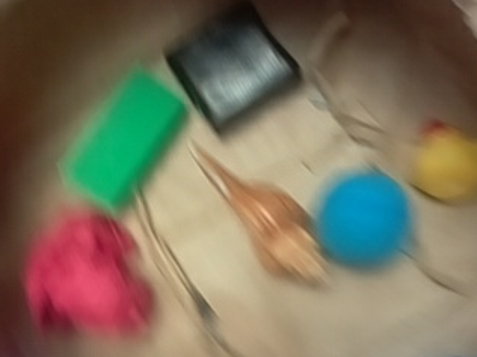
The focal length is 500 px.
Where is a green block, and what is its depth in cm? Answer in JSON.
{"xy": [121, 136], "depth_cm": 23.2}
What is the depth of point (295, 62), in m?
0.217
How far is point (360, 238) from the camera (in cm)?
19.6
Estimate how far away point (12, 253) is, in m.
0.247
